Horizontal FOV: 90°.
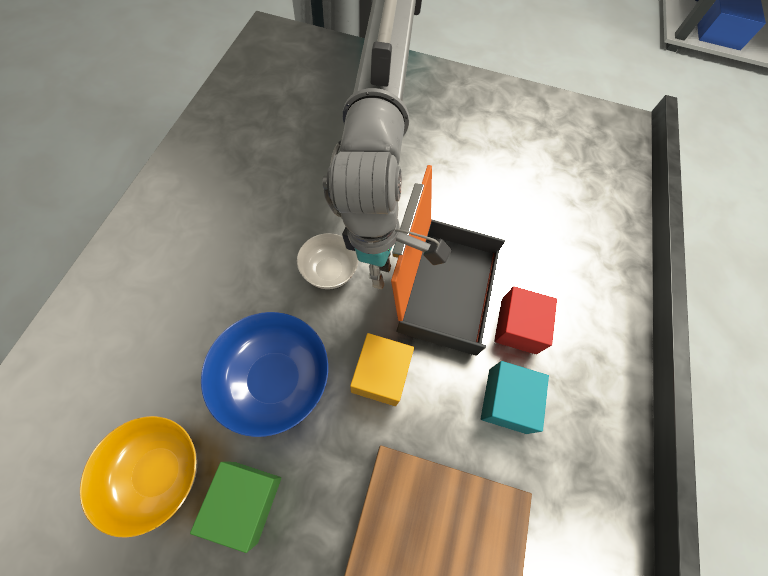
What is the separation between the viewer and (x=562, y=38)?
245.8cm

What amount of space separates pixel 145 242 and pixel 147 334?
188mm

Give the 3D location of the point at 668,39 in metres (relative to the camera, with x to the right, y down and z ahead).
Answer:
(1.778, -1.553, 2.409)

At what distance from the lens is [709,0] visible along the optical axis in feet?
7.24

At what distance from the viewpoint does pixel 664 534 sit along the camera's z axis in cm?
57.1

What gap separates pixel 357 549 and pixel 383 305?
0.38 meters

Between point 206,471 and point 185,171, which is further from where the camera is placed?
point 185,171

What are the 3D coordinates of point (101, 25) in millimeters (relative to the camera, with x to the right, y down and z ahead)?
(-1629, -1514, 2223)

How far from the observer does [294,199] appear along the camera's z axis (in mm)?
799

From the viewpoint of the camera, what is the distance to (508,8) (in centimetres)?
255.1

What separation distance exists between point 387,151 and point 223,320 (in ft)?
1.43

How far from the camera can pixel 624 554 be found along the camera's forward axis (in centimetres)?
57.7

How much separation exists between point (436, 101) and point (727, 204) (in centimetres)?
194.2

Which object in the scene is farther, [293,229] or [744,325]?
[744,325]

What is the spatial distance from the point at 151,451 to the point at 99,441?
8.5 centimetres

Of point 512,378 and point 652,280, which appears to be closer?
point 512,378

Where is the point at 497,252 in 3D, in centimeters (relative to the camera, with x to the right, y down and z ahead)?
(22.2, -6.9, 75.3)

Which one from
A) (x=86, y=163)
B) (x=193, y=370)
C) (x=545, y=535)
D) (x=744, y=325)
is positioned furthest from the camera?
(x=86, y=163)

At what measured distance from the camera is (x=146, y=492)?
56.3 centimetres

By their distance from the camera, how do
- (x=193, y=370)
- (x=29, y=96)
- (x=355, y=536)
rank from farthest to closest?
(x=29, y=96)
(x=193, y=370)
(x=355, y=536)

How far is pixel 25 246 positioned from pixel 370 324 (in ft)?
5.83

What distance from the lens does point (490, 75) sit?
99.6 centimetres

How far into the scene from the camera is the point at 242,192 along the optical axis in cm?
79.7
